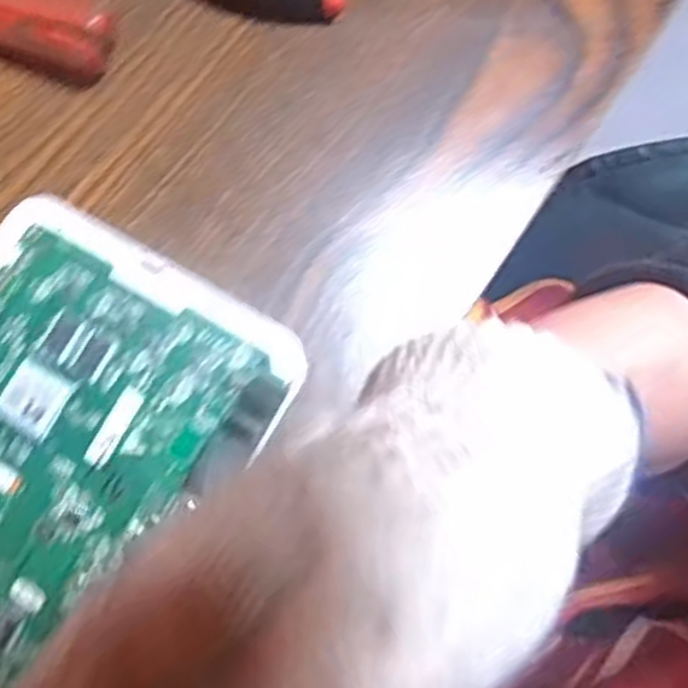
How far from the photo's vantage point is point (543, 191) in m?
0.322

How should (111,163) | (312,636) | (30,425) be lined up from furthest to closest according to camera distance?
(111,163), (30,425), (312,636)

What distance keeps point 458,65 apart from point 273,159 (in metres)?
0.081

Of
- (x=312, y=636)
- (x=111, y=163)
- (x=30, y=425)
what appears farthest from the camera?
(x=111, y=163)

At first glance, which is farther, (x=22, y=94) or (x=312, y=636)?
(x=22, y=94)

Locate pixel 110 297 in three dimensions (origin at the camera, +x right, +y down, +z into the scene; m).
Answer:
(-0.080, -0.016, 0.285)

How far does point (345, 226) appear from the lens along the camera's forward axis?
1.016 feet

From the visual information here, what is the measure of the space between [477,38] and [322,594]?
250 mm

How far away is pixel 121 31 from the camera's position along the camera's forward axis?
310 millimetres

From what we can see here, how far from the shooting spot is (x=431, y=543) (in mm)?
151

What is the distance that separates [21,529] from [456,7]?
0.814 feet

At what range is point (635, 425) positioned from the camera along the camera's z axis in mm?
199

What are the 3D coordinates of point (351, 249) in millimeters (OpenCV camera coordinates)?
(3, -35, 309)

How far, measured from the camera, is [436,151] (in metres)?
0.318

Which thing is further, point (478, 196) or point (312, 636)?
point (478, 196)

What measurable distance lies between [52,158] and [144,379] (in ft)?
0.305

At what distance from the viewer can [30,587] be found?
0.874ft

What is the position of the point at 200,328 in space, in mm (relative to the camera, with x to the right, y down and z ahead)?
(-49, -5, 287)

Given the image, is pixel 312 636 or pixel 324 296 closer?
pixel 312 636

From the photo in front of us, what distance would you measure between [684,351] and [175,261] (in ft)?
0.532

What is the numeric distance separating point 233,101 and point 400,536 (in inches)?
8.34

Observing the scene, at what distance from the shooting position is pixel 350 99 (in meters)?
0.317

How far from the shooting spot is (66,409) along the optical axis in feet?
0.910
